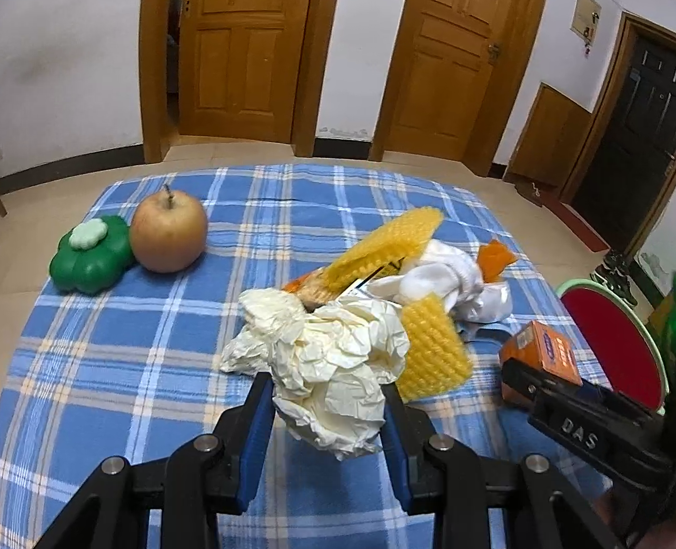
Is pixel <232, 191> more than 8 in from where the picture was taken? Answer yes or no.
Yes
Please report the distance between the lens and pixel <573, 391>.
Roughly 5.2 in
Give the depth of pixel <186, 377> relative to the camera.
Roughly 7.3 in
Distance to pixel <119, 341> exceeds distance to pixel <496, 484> by how much?
Roughly 5.2 in
Work out how far pixel <319, 126> is from the camera's viewpoint.
Roughly 67.7 in
How far away from the viewer does pixel <165, 275> sit?
Roughly 9.7 in
